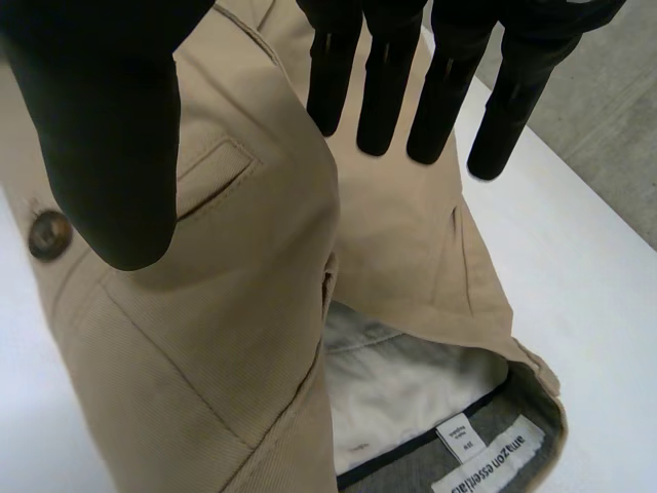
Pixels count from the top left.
Query: Depth reading at pixel (505, 403)?
A: 0.518 m
B: 0.244 m
Result: B
Query: Depth estimate for pixel (351, 446), please.
A: 0.196 m
B: 0.099 m
Result: A
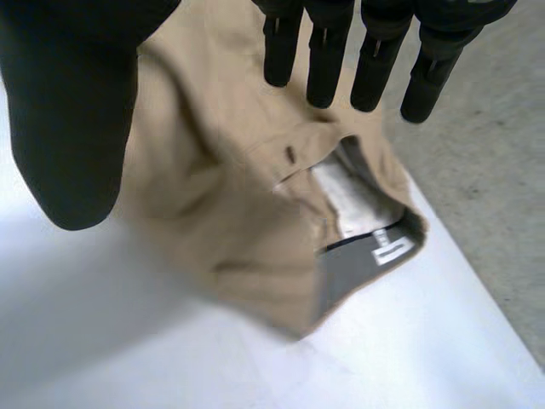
Query: Depth reading at pixel (405, 312)?
A: 0.346 m
B: 0.743 m
Result: A
Query: Depth estimate for pixel (512, 260), please.
A: 0.169 m
B: 0.565 m
C: 0.378 m
D: 0.253 m
Result: B
